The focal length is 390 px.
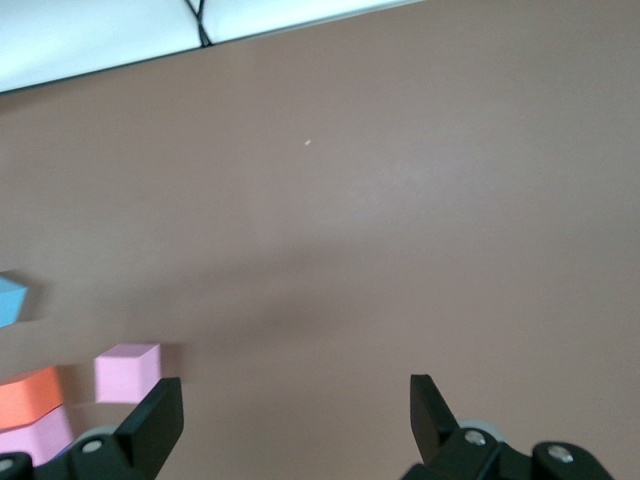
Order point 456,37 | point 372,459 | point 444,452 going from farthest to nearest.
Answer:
point 372,459 → point 456,37 → point 444,452

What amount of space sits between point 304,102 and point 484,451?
1.711ft

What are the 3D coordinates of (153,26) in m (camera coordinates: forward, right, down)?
(0.552, -0.243, -0.310)

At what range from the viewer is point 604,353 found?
550 mm

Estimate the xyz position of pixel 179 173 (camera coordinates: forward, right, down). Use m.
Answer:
(0.564, -0.209, -0.099)

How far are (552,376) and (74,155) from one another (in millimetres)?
773

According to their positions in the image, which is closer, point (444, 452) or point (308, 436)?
point (444, 452)

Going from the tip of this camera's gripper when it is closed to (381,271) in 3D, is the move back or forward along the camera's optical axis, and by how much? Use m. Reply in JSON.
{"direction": "forward", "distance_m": 0.394}

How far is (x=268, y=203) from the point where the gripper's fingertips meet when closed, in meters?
0.418

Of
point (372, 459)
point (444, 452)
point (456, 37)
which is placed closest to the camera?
point (444, 452)

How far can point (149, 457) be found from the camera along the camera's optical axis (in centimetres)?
12.0

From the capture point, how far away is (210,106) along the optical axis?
55.7cm

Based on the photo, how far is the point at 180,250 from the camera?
0.570 m

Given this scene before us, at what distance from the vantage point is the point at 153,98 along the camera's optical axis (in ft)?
1.837

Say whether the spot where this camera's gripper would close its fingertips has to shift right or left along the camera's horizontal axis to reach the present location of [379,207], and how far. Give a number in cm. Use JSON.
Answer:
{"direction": "right", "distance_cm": 9.2}

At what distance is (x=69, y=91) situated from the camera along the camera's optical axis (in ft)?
1.857

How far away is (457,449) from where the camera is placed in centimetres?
9.9

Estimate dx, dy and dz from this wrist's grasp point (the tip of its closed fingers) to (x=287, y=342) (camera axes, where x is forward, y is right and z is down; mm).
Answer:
(406, -40, 89)

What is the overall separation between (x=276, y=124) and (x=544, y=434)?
59.6 centimetres

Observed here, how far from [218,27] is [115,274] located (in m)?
0.391

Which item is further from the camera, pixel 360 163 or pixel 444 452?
pixel 360 163

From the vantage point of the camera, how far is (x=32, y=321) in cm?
58.9

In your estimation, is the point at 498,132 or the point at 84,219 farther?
the point at 84,219

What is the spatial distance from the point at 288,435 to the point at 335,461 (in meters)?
0.081

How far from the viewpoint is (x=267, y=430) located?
0.579 m

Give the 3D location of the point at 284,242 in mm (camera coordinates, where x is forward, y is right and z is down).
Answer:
(562, -55, 1)

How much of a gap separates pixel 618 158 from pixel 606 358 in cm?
28.4
